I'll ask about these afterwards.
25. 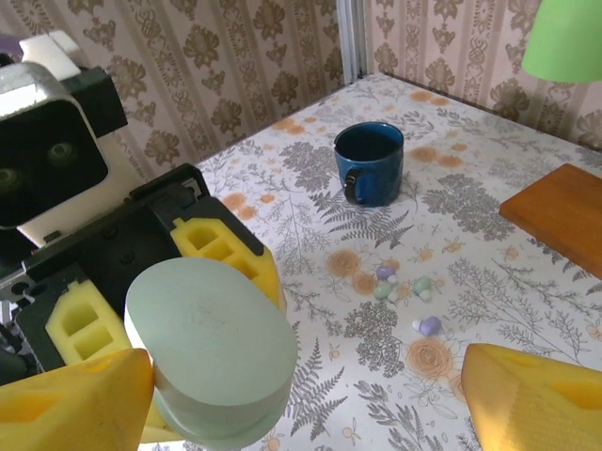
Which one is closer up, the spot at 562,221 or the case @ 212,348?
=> Looks like the case @ 212,348.
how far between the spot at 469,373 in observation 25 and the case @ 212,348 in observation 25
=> It comes to 0.068m.
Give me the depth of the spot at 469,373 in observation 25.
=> The spot at 469,373 in observation 25 sits about 0.091m away.
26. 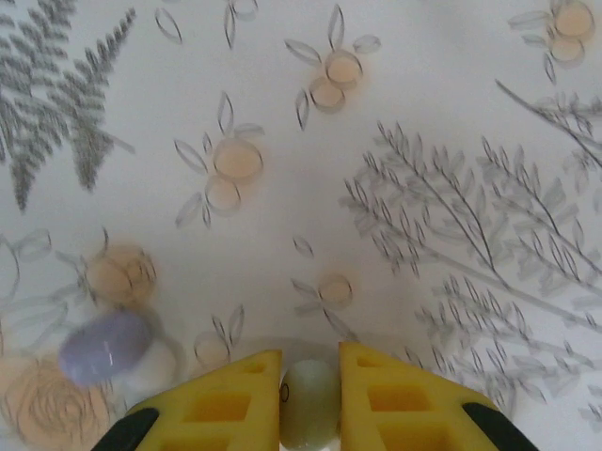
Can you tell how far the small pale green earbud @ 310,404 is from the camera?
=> Maybe 0.082m.
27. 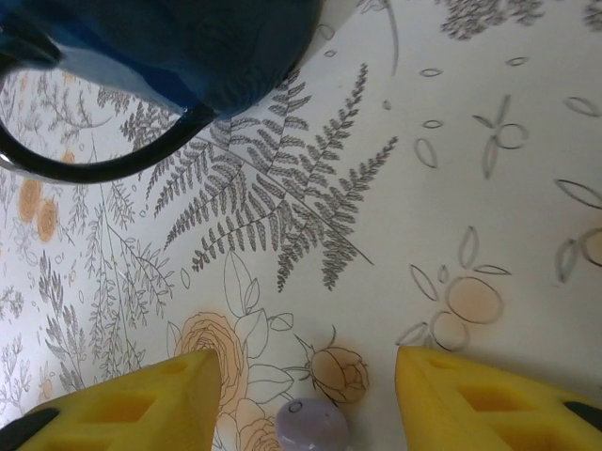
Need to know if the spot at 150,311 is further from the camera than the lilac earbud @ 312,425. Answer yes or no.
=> yes
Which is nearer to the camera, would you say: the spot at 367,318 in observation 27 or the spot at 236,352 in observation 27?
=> The spot at 367,318 in observation 27 sits closer.
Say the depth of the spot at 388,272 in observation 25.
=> Its depth is about 0.417m.
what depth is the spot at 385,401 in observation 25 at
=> 0.334m, roughly.
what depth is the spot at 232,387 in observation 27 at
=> Maybe 0.132m.
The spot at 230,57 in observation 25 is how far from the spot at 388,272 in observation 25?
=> Roughly 0.510m in a straight line.
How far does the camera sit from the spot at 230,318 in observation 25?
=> Estimated at 0.111m.
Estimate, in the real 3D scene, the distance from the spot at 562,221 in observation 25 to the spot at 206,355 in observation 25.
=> Estimated: 0.454m.
